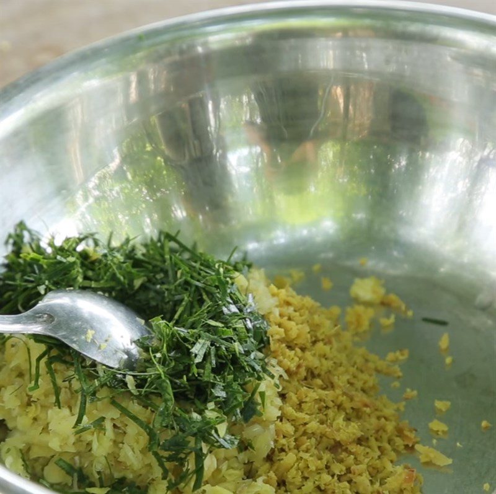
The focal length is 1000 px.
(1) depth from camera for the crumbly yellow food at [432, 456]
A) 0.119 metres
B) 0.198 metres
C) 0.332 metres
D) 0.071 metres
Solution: C
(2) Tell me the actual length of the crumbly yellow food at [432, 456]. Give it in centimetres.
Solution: 1.3 centimetres.
